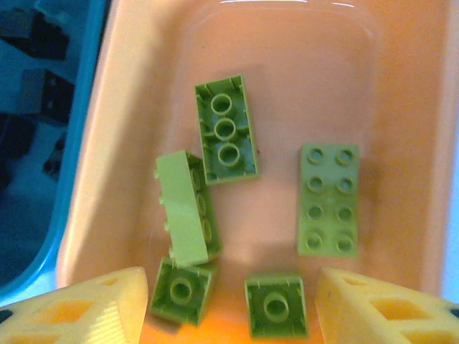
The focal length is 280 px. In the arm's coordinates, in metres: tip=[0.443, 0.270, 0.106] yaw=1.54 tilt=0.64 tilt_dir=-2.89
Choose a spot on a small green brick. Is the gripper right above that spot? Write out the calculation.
Small green brick: pixel (275, 295)
Spot straight below the gripper: (259, 251)
Gap right in the picture ≈ 0.010 m
Gap up in the picture ≈ -0.021 m
Picture right, in the arm's axes = (cos(yaw), sin(yaw)) = (cos(1.54), sin(1.54)) = (0.031, 1.000)
Picture up, in the arm's axes = (-sin(yaw), cos(yaw)) = (-1.000, 0.031)
Move = gap right × picture right + gap up × picture up = 0.010 × (0.031, 1.000) + (-0.021) × (-1.000, 0.031) = (0.021, 0.009) m
Target = tip + move = (0.443, 0.270) + (0.021, 0.009) = (0.464, 0.279) m
Distance to move = √(0.021² + 0.009²) = 0.023 m
Lined up (within 0.02 m)? 0.023 ≥ 0.02, so no
